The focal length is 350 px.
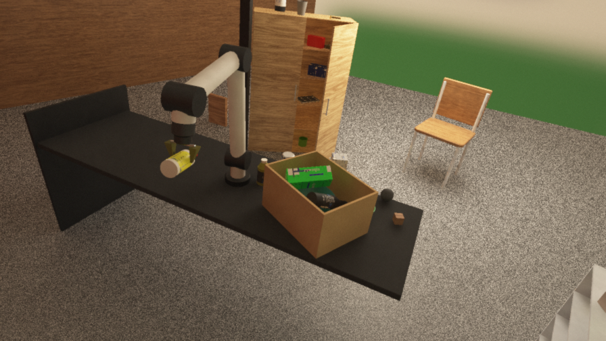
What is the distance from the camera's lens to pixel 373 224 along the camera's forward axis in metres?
1.600

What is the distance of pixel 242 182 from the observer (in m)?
1.721

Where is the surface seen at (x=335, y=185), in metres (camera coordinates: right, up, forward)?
(0.150, -0.068, 1.631)

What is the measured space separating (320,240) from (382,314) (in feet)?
2.872

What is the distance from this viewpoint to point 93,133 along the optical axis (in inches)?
79.44

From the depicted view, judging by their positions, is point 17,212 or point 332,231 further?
point 17,212

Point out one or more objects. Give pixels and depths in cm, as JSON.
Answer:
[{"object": "box", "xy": [309, 176], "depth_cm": 147.3}, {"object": "block", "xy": [398, 218], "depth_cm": 160.5}, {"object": "bottle", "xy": [176, 164], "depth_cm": 108.8}]

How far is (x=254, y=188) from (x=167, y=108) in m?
0.737

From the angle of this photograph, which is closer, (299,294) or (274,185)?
(274,185)

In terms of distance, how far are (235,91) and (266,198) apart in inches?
19.23

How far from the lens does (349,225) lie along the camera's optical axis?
1.415 meters

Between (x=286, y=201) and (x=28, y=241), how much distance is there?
67.32 inches

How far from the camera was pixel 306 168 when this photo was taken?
58.65 inches

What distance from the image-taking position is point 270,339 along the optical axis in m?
1.722

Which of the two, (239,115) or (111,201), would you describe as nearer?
(239,115)

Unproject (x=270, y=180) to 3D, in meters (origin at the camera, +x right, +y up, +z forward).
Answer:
(-0.143, -0.043, 1.515)

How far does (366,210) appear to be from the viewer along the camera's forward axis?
1441 mm

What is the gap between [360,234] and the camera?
1512 millimetres
